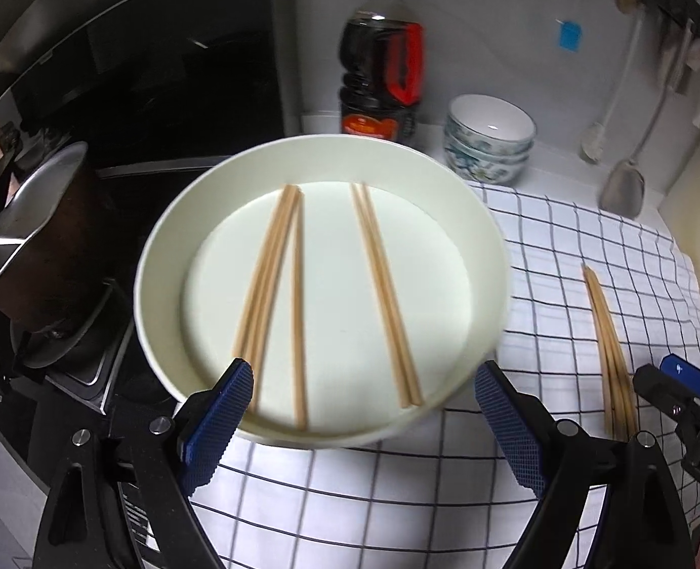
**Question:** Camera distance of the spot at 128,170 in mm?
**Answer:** 432 mm.

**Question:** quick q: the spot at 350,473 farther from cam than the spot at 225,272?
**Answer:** No.

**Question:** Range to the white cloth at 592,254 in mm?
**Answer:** 319 mm.

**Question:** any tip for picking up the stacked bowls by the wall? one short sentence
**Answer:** Grip them gently and keep them upright, since they look like breakable ceramic.

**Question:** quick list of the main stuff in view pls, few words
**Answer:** Basin, chopsticks, stacked bowls, dark bottle, pot, checked cloth, hanging utensils

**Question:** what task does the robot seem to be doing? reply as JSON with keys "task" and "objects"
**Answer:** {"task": "moving or sorting chopsticks with the basin", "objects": ["chopsticks", "basin"]}

